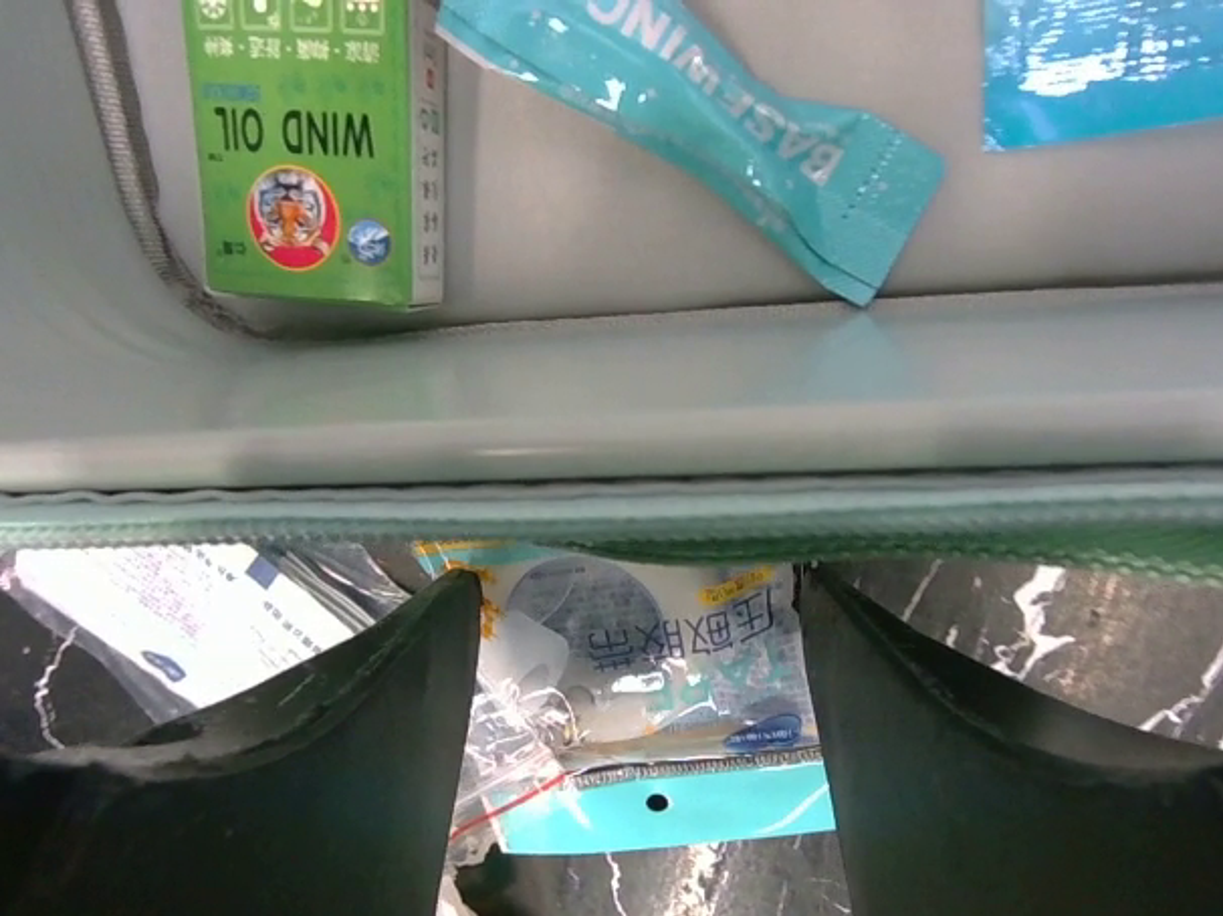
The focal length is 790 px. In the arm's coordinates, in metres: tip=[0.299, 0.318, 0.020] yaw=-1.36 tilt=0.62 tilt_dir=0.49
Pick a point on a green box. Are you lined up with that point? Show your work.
Green box: pixel (315, 91)
Where the gripper would land if lowered straight down: (644, 595)
Error right in the picture ≈ -0.042 m
Error up in the picture ≈ 0.085 m
Picture right, in the arm's axes = (cos(yaw), sin(yaw)) = (cos(-1.36), sin(-1.36)) = (0.209, -0.978)
Picture up, in the arm's axes = (-sin(yaw), cos(yaw)) = (0.978, 0.209)
Move = error right · picture right + error up · picture up = -0.042 · (0.209, -0.978) + 0.085 · (0.978, 0.209) = (0.074, 0.059) m
New position = tip + move = (0.299, 0.318) + (0.074, 0.059) = (0.373, 0.377) m
Distance to move = √(0.074² + 0.059²) = 0.095 m
Lined up (within 0.02 m)? 0.095 ≥ 0.02, so no
